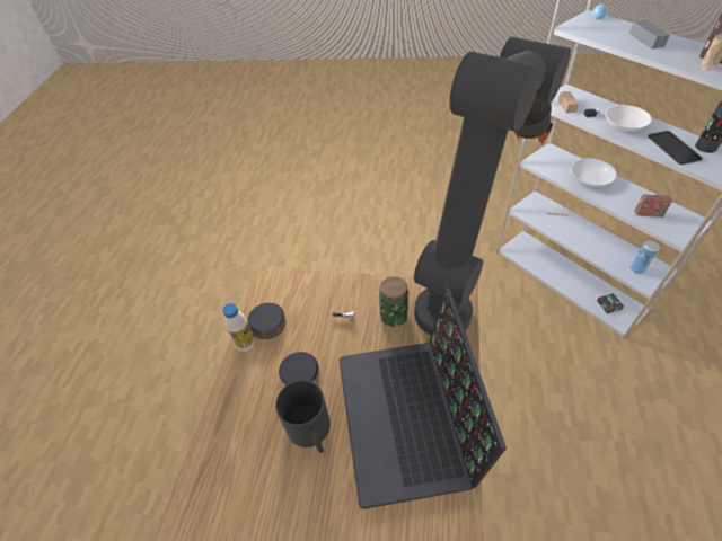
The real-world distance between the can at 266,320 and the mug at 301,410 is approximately 23cm.
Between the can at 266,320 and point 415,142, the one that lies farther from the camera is point 415,142.
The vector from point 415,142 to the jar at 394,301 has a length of 206cm.
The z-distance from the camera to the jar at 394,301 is 99cm.
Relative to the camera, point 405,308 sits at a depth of 102cm.
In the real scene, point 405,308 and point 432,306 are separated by 6cm, point to point.
